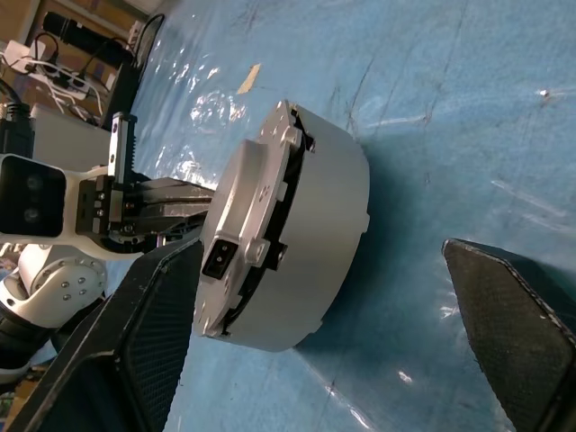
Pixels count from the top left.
How far does the camera sit from the housing seen at (289, 235) (cm)? Reply in plain English. If it isn't there, say "null".
Answer:
From the viewpoint of this photo, the housing seen at (289, 235) is 10.2 cm away.
What's the camera's distance to the surface at (236, 104) (cm)? Reply in plain English.
Answer:
From the look of it, the surface at (236, 104) is 29.2 cm from the camera.
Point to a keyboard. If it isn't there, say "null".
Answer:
null
